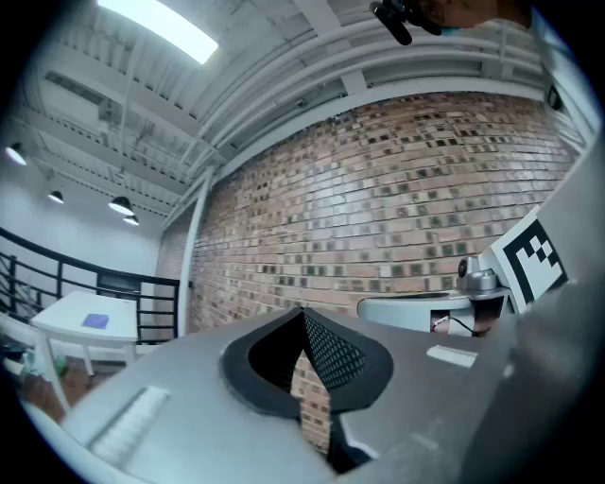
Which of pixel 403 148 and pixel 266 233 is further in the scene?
pixel 266 233

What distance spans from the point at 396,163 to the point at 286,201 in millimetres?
674

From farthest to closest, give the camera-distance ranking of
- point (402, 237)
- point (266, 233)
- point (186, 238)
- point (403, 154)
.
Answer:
point (186, 238)
point (266, 233)
point (403, 154)
point (402, 237)

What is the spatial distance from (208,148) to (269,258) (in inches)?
66.27

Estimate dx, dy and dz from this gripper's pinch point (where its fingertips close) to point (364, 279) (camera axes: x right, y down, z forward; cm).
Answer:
(24.7, 11.0, 45.2)

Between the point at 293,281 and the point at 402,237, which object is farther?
the point at 293,281

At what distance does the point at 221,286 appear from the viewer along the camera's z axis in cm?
110.3

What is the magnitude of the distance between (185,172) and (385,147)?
9.170 feet

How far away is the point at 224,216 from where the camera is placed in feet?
4.475

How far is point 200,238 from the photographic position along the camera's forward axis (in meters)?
1.613

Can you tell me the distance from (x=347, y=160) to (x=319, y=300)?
777 mm

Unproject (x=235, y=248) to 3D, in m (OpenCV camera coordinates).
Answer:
(-0.552, 0.064, 1.103)

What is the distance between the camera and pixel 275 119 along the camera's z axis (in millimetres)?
1501

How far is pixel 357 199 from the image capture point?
2.178 feet

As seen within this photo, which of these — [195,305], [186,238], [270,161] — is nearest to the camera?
[270,161]

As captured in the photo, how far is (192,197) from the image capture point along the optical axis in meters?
2.471

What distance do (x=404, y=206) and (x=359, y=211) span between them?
20.2 cm

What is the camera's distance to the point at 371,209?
61.9cm

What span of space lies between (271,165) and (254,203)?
363mm

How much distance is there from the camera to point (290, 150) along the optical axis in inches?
41.35

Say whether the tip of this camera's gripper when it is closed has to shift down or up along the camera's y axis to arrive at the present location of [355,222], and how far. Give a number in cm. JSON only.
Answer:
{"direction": "up", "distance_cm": 13.7}

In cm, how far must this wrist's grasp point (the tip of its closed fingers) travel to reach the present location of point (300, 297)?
63.3

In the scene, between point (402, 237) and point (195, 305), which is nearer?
point (402, 237)

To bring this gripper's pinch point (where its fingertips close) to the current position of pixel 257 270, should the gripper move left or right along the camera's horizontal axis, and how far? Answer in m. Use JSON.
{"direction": "left", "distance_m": 0.310}

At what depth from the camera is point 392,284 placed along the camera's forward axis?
49.8 centimetres

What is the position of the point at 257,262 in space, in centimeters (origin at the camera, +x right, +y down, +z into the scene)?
(-30.6, 14.7, 92.2)

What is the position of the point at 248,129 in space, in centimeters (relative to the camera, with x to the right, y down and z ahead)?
(-76.7, -153.4, 162.0)
